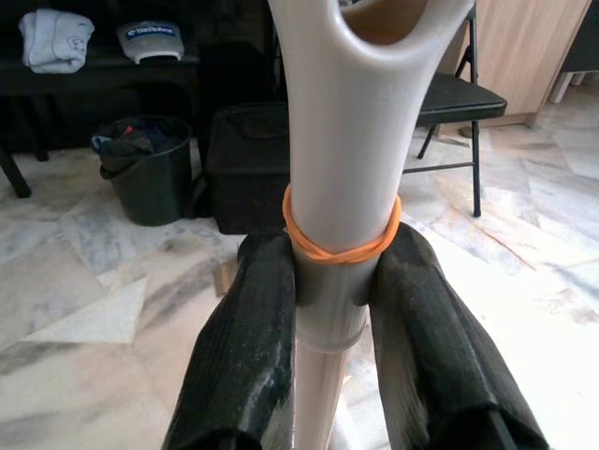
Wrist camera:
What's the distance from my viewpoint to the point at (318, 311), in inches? 3.6 in.
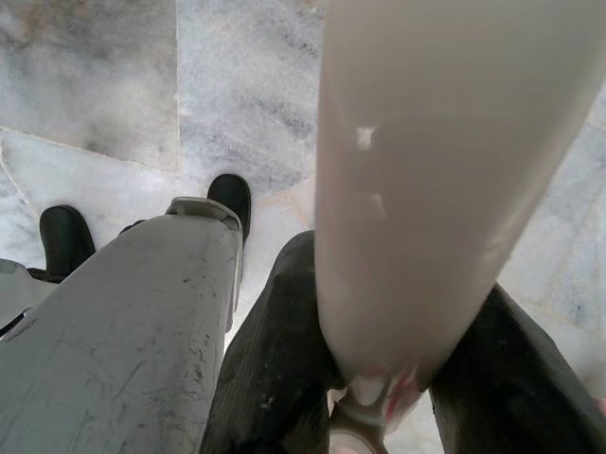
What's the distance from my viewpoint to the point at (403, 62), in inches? 2.2 in.
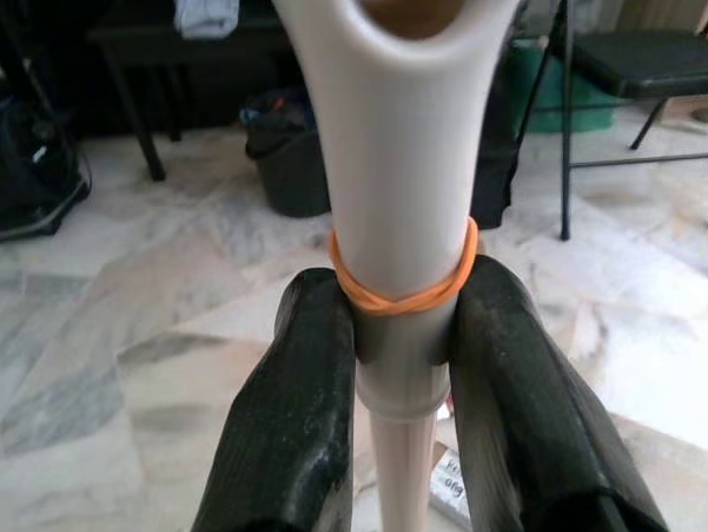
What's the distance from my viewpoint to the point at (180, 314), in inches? 43.1 in.
